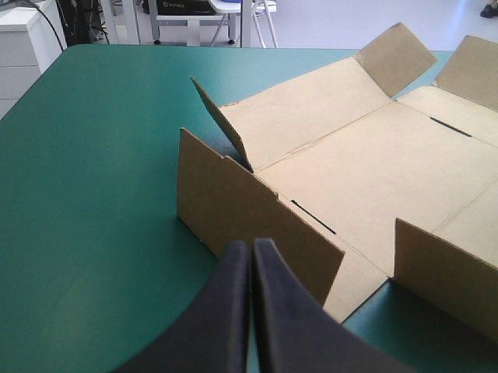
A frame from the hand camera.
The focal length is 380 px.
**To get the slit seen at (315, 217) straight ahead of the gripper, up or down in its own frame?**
It's down.

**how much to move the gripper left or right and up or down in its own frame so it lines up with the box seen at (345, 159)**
It's 12.4 cm to the right and 8.7 cm down in the gripper's frame.

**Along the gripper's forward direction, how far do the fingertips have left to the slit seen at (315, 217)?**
The slit seen at (315, 217): 24.7 cm.

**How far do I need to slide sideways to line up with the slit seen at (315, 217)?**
Should be 7.2 cm to the right.

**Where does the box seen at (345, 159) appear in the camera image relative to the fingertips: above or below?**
The box seen at (345, 159) appears above the fingertips in the camera image.

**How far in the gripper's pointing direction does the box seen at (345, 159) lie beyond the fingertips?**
34.5 cm ahead.

